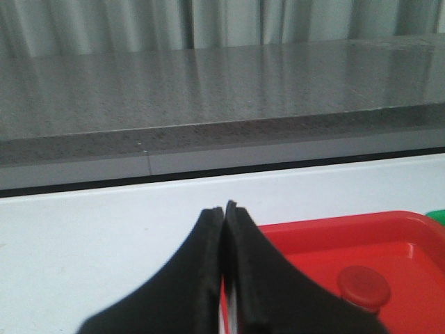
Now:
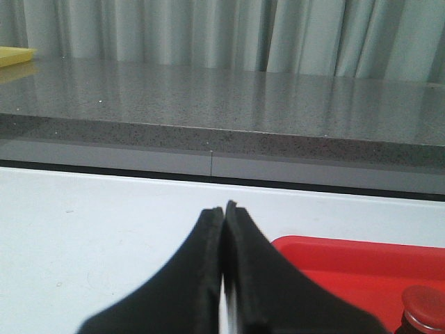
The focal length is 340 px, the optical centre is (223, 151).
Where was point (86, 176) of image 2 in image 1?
[13, 200]
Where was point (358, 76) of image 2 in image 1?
[284, 41]
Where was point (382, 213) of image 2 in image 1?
[319, 183]
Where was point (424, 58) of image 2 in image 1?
[343, 15]
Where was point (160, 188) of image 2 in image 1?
[97, 199]
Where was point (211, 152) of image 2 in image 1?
[145, 152]
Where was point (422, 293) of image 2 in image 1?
[354, 275]
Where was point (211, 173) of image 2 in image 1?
[149, 172]
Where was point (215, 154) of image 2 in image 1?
[149, 153]
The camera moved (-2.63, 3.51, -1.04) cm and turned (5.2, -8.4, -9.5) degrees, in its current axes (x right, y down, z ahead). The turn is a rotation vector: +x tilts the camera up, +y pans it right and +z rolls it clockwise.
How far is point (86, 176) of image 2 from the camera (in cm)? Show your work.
Same point in image 1: (13, 200)
Lens distortion: small
Without the rotation = (13, 200) rotated by (-5.2, 8.4, 9.5) degrees = (67, 198)
Disparity in y = 198 − 176 = 22 px
Pixels from centre = 198 − 151 = 47 px
Depth = (focal length × move down − pixels from centre × move ahead) / disparity = (340 × 3.51 − 47 × (-1.04)) / 22 = (1193.4 − (-48.88)) / 22 = 1242.28 / 22 = 56.5 cm
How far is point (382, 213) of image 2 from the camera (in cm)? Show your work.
Same point in image 1: (319, 183)
Lens distortion: small
Without the rotation = (319, 183) rotated by (-5.2, 8.4, 9.5) degrees = (367, 238)
Disparity in y = 238 − 213 = 25 px
Pixels from centre = 238 − 151 = 87 px
Depth = (focal length × move down − pixels from centre × move ahead) / disparity = (340 × 3.51 − 87 × (-1.04)) / 25 = (1193.4 − (-90.48)) / 25 = 1283.88 / 25 = 51.4 cm
